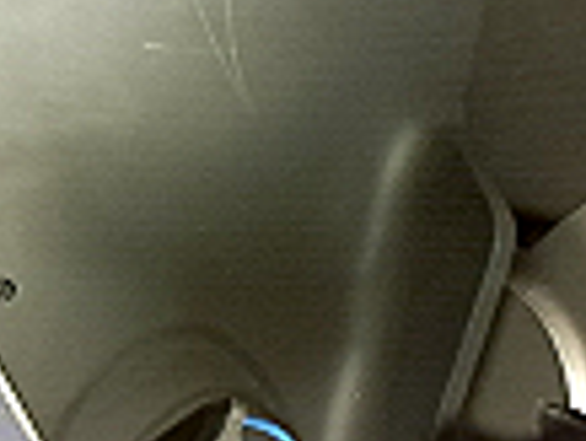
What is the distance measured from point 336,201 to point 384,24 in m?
0.08

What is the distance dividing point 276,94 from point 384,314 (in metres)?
0.11

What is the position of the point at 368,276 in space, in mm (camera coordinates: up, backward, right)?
(-25, -215, 34)

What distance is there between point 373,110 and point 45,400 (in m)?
0.18

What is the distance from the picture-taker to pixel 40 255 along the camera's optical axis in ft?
0.57

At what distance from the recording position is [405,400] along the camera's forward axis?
206 millimetres

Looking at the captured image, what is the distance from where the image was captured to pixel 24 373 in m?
0.17

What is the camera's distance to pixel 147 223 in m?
0.19

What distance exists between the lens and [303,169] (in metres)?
0.20

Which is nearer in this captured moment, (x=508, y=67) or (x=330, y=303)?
(x=330, y=303)

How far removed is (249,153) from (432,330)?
106mm

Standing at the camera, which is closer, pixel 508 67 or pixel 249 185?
pixel 249 185

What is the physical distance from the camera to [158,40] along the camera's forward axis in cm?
18.1

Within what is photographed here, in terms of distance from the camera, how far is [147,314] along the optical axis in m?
0.19

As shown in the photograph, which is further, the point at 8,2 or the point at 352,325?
the point at 352,325

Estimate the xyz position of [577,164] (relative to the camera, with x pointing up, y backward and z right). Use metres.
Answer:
(0.035, -0.301, 0.177)

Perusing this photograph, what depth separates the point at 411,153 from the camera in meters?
0.22

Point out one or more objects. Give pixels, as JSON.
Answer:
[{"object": "blue cable", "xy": [287, 438]}]
